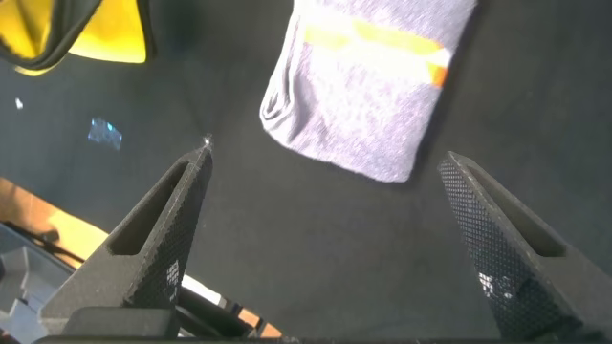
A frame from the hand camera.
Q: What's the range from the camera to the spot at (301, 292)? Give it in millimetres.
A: 389 millimetres.
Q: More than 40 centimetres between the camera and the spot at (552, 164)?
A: Nope.
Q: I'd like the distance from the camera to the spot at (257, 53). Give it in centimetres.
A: 37.1 centimetres.
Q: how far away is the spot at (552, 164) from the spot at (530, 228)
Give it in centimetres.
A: 27.2 centimetres.
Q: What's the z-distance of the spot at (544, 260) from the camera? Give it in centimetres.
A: 7.7 centimetres.
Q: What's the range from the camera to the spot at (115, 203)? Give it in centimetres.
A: 46.1 centimetres.
